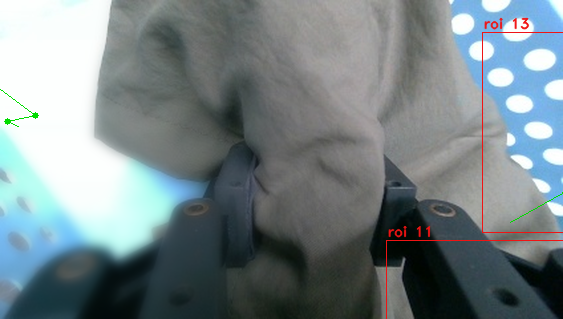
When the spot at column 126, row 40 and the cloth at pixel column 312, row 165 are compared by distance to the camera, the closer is the cloth at pixel column 312, row 165.
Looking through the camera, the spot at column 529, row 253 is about 11.8 centimetres away.
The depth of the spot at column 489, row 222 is 11.4 centimetres.
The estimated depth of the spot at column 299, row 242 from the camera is 7.7 centimetres.
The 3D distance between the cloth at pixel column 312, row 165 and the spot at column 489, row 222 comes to 8.6 centimetres.
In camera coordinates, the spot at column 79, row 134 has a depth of 14.0 centimetres.
